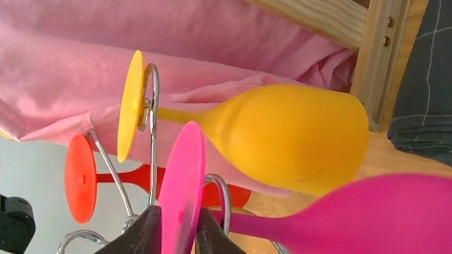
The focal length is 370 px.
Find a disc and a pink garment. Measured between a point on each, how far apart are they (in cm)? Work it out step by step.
Disc: pixel (80, 167), depth ~ 32.0 cm
Pink garment: pixel (47, 19), depth ~ 30.9 cm
Difference in the image plane ~ 12.6 cm
Depth difference = 32.0 - 30.9 = 1.1 cm
Straight-line distance = sqrt(difference in the image plane**2 + depth difference**2) = sqrt(12.6**2 + 1.1**2) = 12.6 cm
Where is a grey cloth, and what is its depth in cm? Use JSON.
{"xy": [448, 108], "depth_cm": 37.5}
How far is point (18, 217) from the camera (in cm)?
54.8
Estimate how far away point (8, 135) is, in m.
0.309
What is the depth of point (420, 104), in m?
0.400
